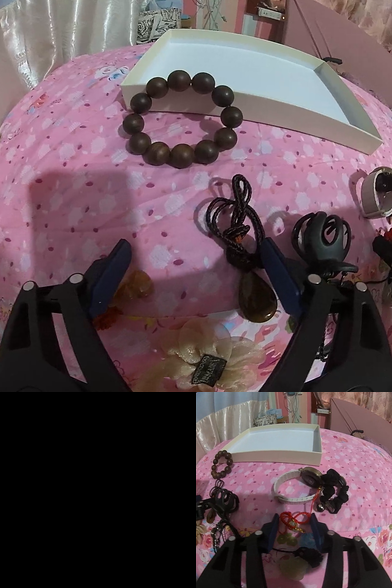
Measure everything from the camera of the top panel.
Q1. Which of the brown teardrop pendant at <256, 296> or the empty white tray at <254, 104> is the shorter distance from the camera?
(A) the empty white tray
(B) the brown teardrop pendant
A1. (B) the brown teardrop pendant

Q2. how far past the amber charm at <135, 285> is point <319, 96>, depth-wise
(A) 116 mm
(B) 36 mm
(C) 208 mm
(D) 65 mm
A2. (A) 116 mm

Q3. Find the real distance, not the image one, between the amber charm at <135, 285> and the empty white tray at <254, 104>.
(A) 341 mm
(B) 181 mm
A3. (B) 181 mm

